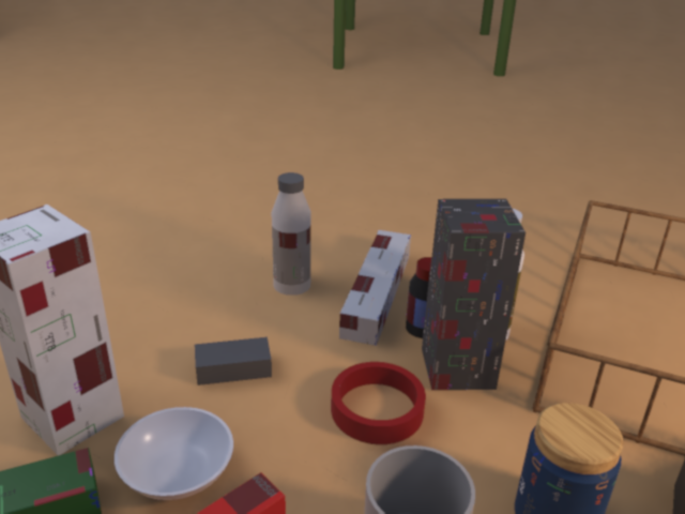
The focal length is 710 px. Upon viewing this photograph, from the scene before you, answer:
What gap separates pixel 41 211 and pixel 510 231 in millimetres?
413

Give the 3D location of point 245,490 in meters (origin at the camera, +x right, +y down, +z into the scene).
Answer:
(-0.071, 0.172, 0.516)

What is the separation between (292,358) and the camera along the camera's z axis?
77.1 centimetres

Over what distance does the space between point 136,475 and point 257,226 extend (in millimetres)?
474

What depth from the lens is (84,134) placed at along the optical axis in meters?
1.302

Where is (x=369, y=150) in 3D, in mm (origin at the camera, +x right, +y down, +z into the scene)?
(49, -191, 1269)

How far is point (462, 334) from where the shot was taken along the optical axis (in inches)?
27.41

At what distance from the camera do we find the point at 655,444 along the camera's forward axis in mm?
671

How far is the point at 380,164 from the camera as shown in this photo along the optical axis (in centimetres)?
121.8

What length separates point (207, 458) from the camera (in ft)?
2.098

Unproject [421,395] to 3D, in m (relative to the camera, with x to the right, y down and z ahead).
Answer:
(0.077, 0.135, 0.691)

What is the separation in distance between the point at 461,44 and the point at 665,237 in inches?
44.71

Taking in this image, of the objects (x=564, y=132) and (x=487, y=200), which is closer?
(x=487, y=200)

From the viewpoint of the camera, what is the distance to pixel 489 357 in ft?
2.340

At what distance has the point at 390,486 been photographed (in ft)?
1.883

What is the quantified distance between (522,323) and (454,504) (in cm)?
32.2

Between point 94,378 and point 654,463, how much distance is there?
0.521 meters

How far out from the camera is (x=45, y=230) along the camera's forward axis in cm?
57.6

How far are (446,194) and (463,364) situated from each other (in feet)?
1.511
